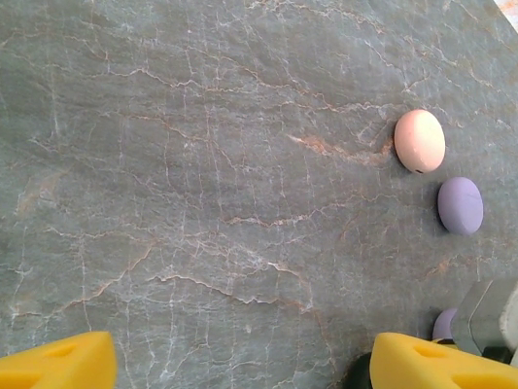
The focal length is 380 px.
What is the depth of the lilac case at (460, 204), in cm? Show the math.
Actual size ≈ 4.8 cm
Opposite edges: (460, 177), (460, 234)
Apparent size = 234 - 177 = 57 px
Distance = focal length × actual size / apparent size = 380 × 4.8 / 57 = 32.0 cm
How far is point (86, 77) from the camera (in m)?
0.169
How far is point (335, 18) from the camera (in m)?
0.274
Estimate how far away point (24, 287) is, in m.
0.147
